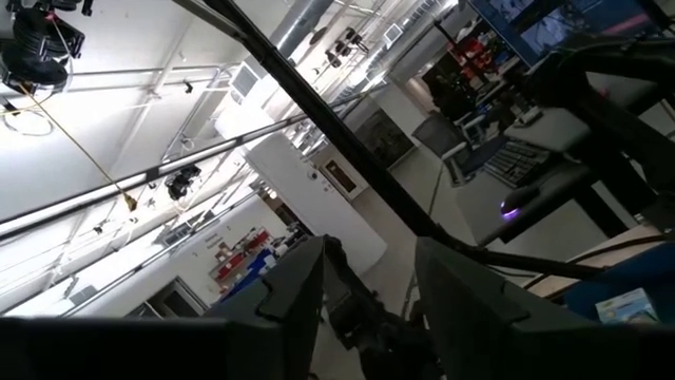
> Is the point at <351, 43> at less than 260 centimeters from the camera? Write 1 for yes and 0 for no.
0
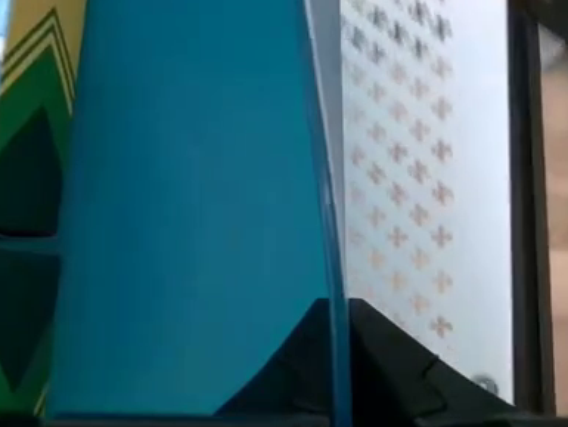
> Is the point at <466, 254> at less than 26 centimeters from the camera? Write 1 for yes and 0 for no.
1
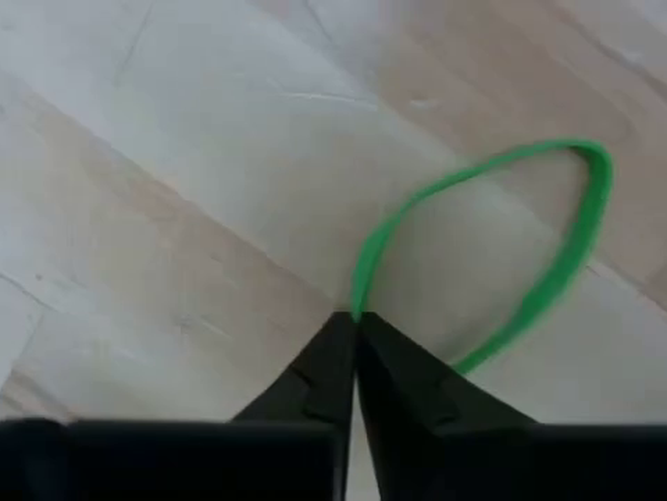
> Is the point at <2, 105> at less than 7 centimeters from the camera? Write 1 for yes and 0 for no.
0
